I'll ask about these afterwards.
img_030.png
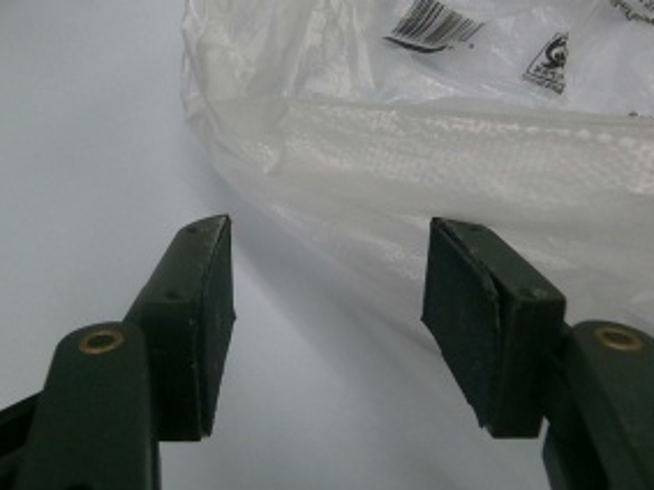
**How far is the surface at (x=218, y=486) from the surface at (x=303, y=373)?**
Around 3.9cm.

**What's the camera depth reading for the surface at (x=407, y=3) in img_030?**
Around 21.1cm.

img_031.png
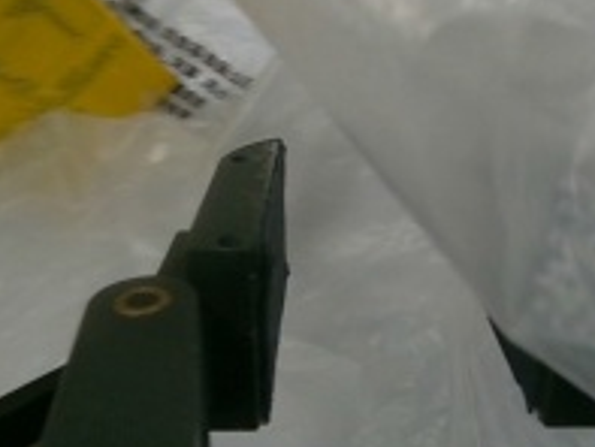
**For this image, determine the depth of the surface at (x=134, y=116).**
Around 14.7cm.

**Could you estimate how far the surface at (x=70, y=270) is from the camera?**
Around 14.5cm.

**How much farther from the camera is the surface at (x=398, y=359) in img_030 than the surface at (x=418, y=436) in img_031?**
2.4cm.

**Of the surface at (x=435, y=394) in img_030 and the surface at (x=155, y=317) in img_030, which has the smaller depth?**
The surface at (x=155, y=317) in img_030.

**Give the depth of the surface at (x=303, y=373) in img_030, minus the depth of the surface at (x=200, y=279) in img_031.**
7.3cm.

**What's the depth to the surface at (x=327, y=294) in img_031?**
Around 13.1cm.

